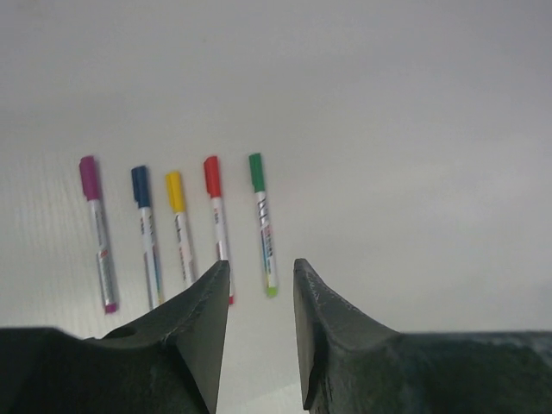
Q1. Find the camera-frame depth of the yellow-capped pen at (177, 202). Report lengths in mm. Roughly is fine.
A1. 311 millimeters

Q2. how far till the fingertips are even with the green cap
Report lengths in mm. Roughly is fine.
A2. 184 millimeters

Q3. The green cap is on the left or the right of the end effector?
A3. left

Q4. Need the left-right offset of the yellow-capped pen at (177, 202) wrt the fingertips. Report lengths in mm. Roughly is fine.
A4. 87 millimeters left

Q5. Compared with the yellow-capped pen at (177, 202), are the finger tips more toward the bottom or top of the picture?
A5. bottom

